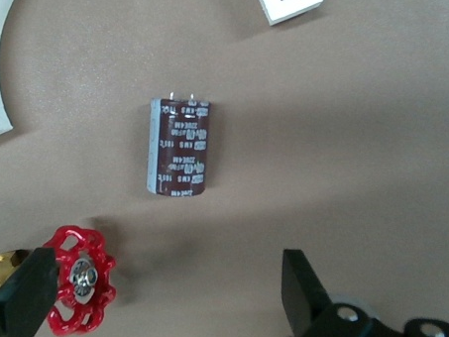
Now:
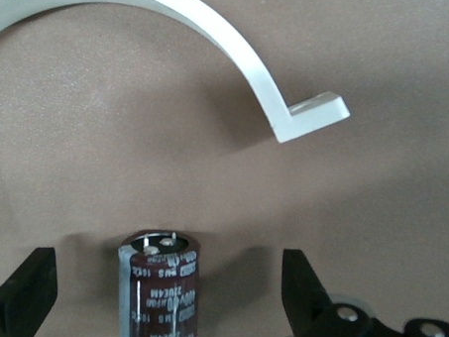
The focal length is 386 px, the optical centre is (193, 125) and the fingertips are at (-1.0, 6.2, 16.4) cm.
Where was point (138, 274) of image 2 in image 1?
[166, 111]
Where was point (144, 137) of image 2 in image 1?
[171, 28]
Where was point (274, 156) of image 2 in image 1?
[268, 45]
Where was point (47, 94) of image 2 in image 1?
out of view
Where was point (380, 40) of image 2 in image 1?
out of view
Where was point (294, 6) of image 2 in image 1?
out of view
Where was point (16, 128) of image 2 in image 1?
[74, 18]
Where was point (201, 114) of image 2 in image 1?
[215, 13]
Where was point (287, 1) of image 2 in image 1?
out of view
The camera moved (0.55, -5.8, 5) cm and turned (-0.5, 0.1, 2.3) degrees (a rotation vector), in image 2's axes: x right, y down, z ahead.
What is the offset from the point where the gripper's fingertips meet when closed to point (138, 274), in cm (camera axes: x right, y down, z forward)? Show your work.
Same point in image 1: (166, 111)
Lens distortion: small
Corrected for the turn = (166, 111) rotated by (0.5, -0.1, -2.3) degrees = (165, 109)
Disparity in y = 109 - 274 = -165 px
Pixels from centre = 109 - 125 = -16 px
Depth = (focal length * move down - pixels from centre * move ahead) / disparity = (386 * (-5.8) - (-16) * 5) / (-165) = (-2238.8 - (-80)) / (-165) = -2158.8 / (-165) = 13.1 cm
Right of the camera = (x - centre x) * depth / focal length = (138 - 193) * 13.1 / 386 = -1.9 cm
Down from the camera = (y - centre y) * depth / focal length = (274 - 125) * 13.1 / 386 = 5.1 cm
Offset = (right, down, depth) - fingertips = (-1.9, 5.1, 13.1) - (-1.0, 6.2, 16.4) = (-0.9, -1.1, -3.3) cm
Between the fingers? maybe
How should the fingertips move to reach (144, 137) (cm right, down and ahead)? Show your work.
Same point in image 1: (171, 28)
Lens distortion: small
Corrected for the turn = (171, 28) rotated by (0.5, -0.1, -2.3) degrees = (166, 25)
Disparity in y = 25 - 137 = -112 px
Pixels from centre = 25 - 125 = -100 px
Depth = (focal length * move down - pixels from centre * move ahead) / disparity = (386 * (-5.8) - (-100) * 5) / (-112) = (-2238.8 - (-500)) / (-112) = -1738.8 / (-112) = 15.5 cm
Right of the camera = (x - centre x) * depth / focal length = (144 - 193) * 15.5 / 386 = -2.0 cm
Down from the camera = (y - centre y) * depth / focal length = (137 - 125) * 15.5 / 386 = 0.5 cm
Offset = (right, down, depth) - fingertips = (-2.0, 0.5, 15.5) - (-1.0, 6.2, 16.4) = (-1.0, -5.7, -0.9) cm
Between the fingers? no
